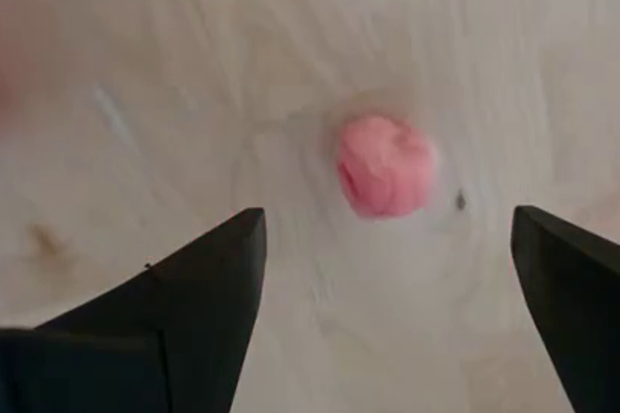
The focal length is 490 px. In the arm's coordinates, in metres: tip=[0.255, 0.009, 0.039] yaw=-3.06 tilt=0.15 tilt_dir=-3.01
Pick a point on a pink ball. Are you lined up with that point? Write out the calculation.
Pink ball: at (387, 154)
Spot straight below the gripper: (362, 174)
Error right in the picture ≈ 0.007 m
Error up in the picture ≈ 0.004 m
Picture right, in the arm's axes = (cos(yaw), sin(yaw)) = (cos(-3.06), sin(-3.06)) = (-0.997, -0.082)
Picture up, in the arm's axes = (-sin(yaw), cos(yaw)) = (0.082, -0.997)
Move = error right × picture right + error up × picture up = 0.007 × (-0.997, -0.082) + 0.004 × (0.082, -0.997) = (-0.007, -0.005) m
New position = tip + move = (0.255, 0.009) + (-0.007, -0.005) = (0.248, 0.004) m
Length of the move = √((-0.007)² + (-0.005)²) = 0.009 m
Lined up (within 0.02 m)? 0.009 < 0.02, so yes
